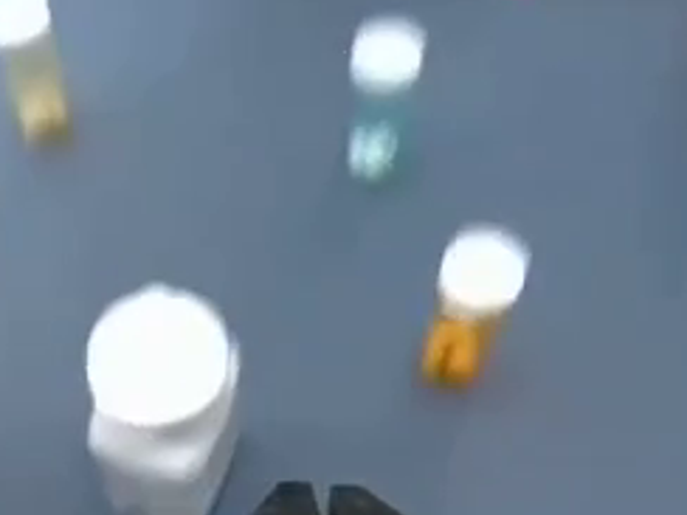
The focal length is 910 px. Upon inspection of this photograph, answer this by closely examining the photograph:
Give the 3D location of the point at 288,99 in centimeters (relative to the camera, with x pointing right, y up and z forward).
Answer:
(-2.6, 7.0, 42.1)

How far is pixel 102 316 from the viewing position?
34.7 centimetres

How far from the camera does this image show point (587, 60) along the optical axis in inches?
17.64

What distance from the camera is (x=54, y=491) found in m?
0.303

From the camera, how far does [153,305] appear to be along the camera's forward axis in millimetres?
255

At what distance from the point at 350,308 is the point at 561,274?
86 mm

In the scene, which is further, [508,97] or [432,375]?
[508,97]

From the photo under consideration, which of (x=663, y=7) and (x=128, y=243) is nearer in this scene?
(x=128, y=243)

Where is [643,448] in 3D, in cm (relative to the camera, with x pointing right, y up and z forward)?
(10.6, -6.9, 33.4)

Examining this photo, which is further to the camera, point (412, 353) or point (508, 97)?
point (508, 97)

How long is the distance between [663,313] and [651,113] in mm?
106

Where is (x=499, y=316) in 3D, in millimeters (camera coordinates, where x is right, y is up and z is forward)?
(50, -20, 307)

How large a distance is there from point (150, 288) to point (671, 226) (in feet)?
0.703

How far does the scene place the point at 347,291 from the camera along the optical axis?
363mm

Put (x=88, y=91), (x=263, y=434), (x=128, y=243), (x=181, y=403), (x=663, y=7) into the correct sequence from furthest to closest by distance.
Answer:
(x=663, y=7) > (x=88, y=91) > (x=128, y=243) > (x=263, y=434) > (x=181, y=403)

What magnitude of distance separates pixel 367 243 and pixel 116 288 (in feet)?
0.337

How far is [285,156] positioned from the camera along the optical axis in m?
0.402

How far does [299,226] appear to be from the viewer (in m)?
0.380

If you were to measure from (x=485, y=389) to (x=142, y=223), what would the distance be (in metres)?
0.153

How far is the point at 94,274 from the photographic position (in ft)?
1.174

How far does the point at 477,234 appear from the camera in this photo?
38.5 cm

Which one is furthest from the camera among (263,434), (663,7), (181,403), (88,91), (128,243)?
(663,7)

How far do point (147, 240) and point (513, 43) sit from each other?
7.91 inches
